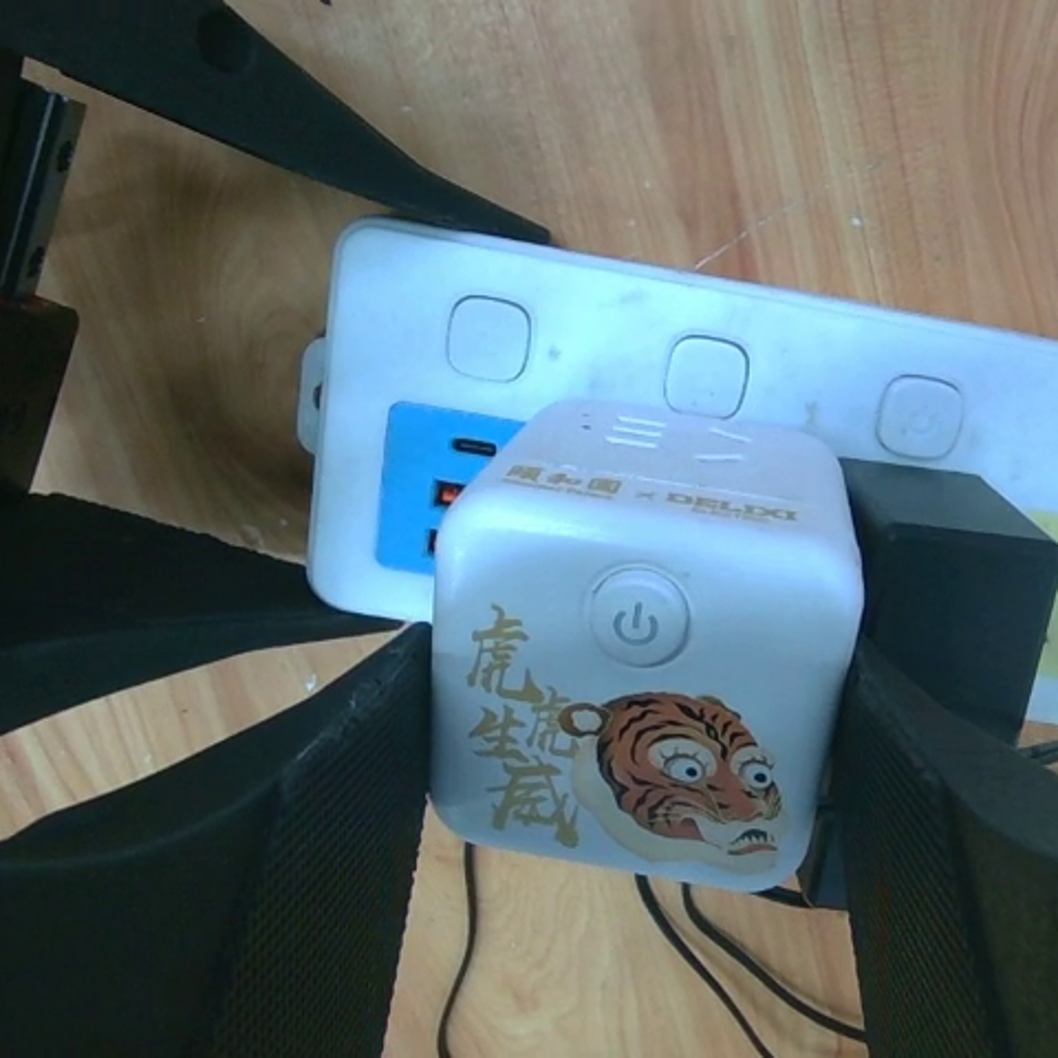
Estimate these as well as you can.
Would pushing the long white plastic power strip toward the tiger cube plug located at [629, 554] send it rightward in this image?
no
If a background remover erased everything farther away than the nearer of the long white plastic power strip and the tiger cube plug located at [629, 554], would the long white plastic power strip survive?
no
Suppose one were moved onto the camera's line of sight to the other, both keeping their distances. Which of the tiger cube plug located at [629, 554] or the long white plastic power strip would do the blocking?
the tiger cube plug
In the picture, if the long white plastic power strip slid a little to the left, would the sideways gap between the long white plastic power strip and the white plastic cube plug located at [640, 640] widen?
no
